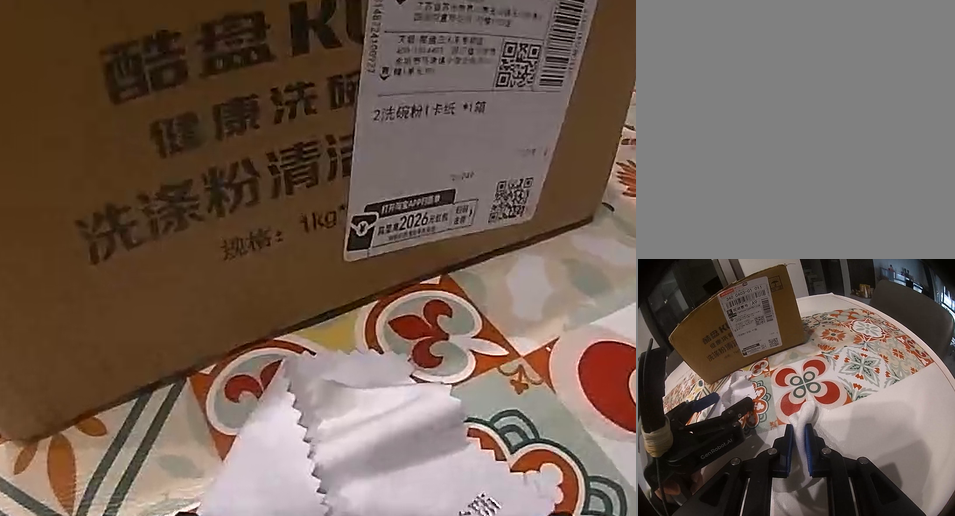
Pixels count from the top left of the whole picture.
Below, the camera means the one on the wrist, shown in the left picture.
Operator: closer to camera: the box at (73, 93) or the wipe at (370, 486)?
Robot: box
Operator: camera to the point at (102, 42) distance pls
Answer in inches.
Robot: 3.5
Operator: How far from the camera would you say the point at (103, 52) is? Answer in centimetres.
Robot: 9.0
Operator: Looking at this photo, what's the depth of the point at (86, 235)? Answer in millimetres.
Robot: 111
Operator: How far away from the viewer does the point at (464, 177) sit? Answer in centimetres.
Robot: 15.0
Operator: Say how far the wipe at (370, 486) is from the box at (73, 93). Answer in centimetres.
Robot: 10.7
